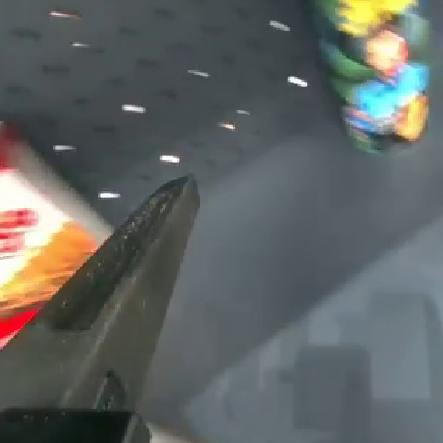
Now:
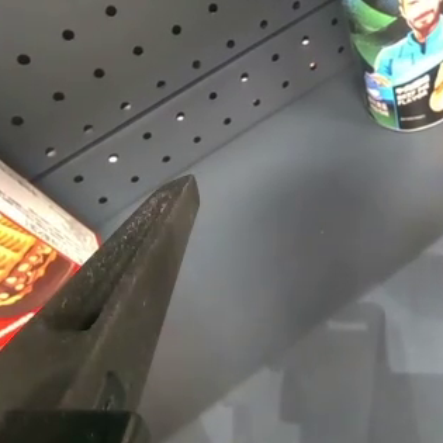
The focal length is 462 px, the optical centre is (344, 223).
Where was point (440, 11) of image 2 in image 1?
[405, 62]
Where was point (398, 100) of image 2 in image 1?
[375, 130]
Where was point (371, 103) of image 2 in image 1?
[354, 133]
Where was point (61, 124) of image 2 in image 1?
[106, 151]
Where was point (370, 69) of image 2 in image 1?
[347, 103]
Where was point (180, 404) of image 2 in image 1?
[200, 375]
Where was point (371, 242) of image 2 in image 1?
[355, 244]
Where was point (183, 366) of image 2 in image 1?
[202, 345]
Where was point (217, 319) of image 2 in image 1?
[229, 308]
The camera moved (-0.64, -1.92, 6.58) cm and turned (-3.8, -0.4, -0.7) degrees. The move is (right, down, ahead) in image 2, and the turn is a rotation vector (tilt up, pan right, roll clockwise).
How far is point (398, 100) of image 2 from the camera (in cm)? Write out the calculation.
Match in image 1: (375, 130)
Lens distortion: small
With the camera's turn undone = (375, 130) rotated by (3.8, 0.4, 0.7) degrees = (380, 98)
Shift in x = 380 - 398 = -18 px
Pixels from centre = 380 - 344 = 36 px
Depth = (focal length × move right - pixels from centre × move ahead) / shift = (462 × (-0.64) - 36 × 6.58) / (-18) = (-295.68 - 236.88) / (-18) = -532.56 / (-18) = 29.6 cm
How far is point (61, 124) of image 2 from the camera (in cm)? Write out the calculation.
Match in image 1: (106, 151)
Lens distortion: too large to triangulate
Depth ≈ 25.8 cm
